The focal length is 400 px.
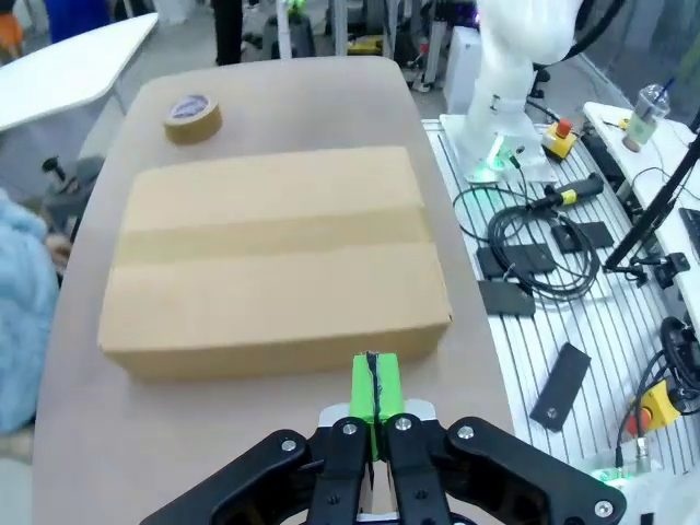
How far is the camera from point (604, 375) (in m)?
0.582

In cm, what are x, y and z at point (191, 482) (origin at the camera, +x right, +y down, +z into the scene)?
(-16.8, 23.1, 35.9)

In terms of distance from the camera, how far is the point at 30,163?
2005mm

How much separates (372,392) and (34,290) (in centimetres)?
64.3

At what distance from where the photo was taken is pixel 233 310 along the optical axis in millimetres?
363

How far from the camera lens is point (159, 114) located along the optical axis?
70.1cm

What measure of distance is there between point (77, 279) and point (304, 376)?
0.367 metres

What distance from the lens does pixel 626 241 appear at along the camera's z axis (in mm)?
544

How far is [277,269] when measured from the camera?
0.389 meters

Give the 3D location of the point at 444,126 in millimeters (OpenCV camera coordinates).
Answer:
(232, -341, 898)

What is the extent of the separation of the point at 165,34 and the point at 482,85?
11.508ft

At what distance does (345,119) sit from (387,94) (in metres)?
0.125

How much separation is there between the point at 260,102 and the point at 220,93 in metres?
0.103

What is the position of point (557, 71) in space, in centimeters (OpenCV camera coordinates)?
(180.3, -169.1, 279.4)

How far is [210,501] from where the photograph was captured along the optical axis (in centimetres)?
8.0

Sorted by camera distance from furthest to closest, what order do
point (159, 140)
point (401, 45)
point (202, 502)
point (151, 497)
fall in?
1. point (401, 45)
2. point (159, 140)
3. point (151, 497)
4. point (202, 502)

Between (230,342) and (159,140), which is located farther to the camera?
(159,140)

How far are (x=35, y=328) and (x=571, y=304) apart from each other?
93.8 cm

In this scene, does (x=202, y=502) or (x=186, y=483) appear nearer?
(x=202, y=502)

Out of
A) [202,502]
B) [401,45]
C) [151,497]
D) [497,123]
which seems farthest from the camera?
[401,45]

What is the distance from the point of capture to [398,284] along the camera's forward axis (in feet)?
1.259

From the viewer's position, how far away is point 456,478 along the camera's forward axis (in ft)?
0.318

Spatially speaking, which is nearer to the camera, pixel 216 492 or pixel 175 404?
pixel 216 492
